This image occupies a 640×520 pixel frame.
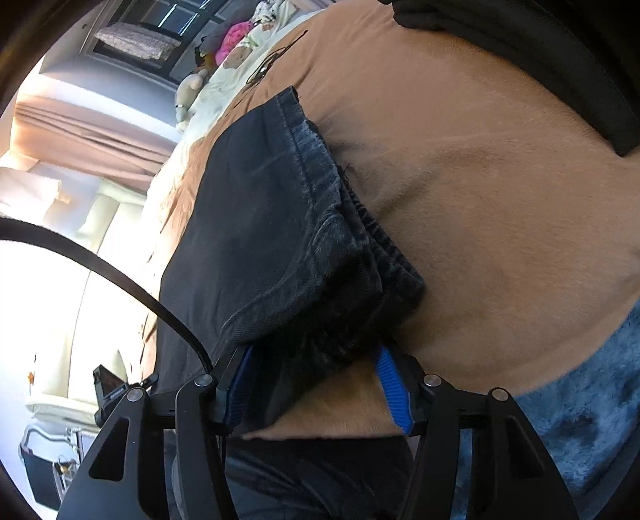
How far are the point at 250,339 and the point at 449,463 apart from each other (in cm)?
9.2

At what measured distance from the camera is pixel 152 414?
63mm

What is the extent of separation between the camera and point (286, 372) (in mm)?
120

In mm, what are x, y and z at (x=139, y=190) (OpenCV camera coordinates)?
(-1312, -600, 1437)

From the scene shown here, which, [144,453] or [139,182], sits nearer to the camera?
[144,453]

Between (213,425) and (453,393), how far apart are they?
0.082m

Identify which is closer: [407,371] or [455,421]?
[455,421]

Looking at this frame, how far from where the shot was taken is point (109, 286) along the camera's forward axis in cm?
99.3

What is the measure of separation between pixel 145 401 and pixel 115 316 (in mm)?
1285

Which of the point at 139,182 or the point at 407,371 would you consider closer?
the point at 407,371

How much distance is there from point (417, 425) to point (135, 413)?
0.093 meters

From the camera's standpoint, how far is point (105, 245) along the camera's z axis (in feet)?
3.541

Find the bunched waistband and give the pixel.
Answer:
(344, 256)

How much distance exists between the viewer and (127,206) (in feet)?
4.301

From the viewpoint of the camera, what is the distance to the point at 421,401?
0.074 meters

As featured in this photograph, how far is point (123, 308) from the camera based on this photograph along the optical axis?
0.979 meters

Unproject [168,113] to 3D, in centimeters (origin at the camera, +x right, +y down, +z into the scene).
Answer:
(-97.4, -103.3, 117.5)

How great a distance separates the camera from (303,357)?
0.118 meters
